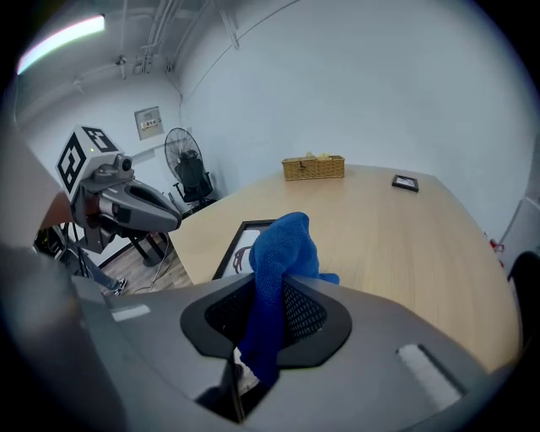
Out of point x=291, y=95 and the cloth at x=283, y=254, which is closer in?
The cloth at x=283, y=254 is closer to the camera.
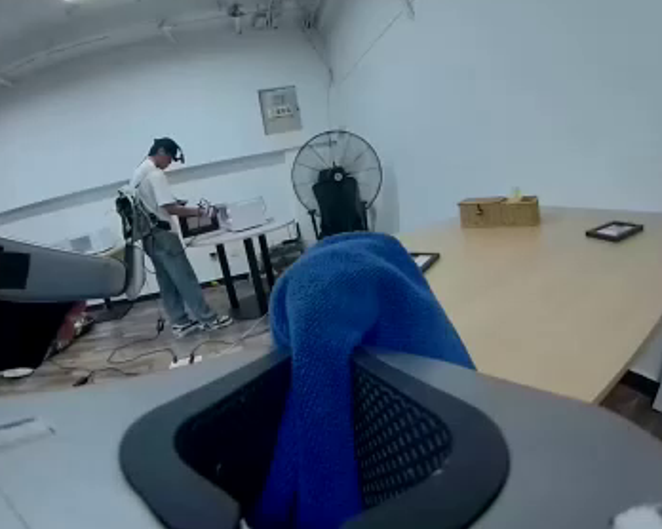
Out of point x=153, y=244 and the cloth at x=343, y=360, which is closer in?
The cloth at x=343, y=360 is closer to the camera.
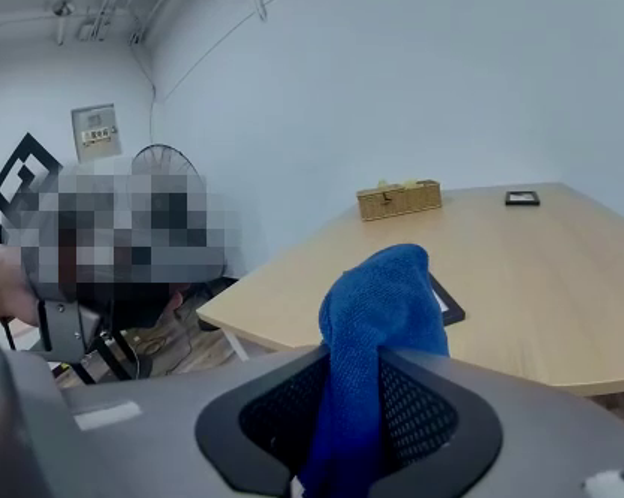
Out of point x=267, y=385 and the blue towelling cloth at x=376, y=310, which is closer in?
Point x=267, y=385 is closer to the camera.
